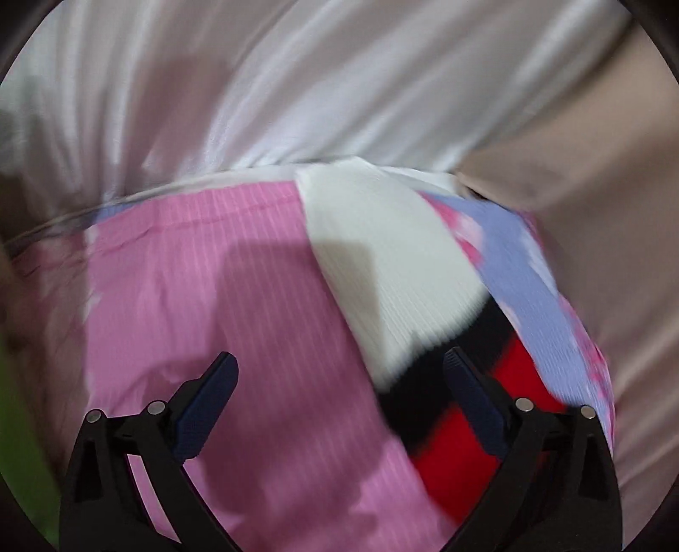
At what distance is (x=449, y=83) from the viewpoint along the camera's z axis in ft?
0.55

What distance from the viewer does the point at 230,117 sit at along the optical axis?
14.7 centimetres

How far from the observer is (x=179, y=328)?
11.5 centimetres

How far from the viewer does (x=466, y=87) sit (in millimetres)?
171

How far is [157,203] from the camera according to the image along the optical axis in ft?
0.46

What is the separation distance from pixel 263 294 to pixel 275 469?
9.3 cm

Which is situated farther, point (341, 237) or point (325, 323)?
point (341, 237)

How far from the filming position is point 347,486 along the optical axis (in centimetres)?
10.2

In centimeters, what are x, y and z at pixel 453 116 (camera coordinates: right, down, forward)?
(11.0, -16.1, 20.3)

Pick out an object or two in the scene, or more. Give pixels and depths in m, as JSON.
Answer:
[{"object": "pink bedspread", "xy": [191, 297], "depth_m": 0.124}, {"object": "sweater", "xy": [394, 271], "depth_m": 0.166}]

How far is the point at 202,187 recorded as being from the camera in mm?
160

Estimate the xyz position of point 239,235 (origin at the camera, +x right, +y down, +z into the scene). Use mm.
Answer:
(-62, -27, 149)

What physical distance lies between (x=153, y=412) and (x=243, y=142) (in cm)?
18.8

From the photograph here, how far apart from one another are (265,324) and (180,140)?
0.474 feet

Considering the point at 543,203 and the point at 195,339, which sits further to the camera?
the point at 543,203

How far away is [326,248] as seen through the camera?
158mm

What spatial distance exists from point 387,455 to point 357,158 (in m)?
0.22

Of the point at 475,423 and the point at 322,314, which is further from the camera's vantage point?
the point at 322,314
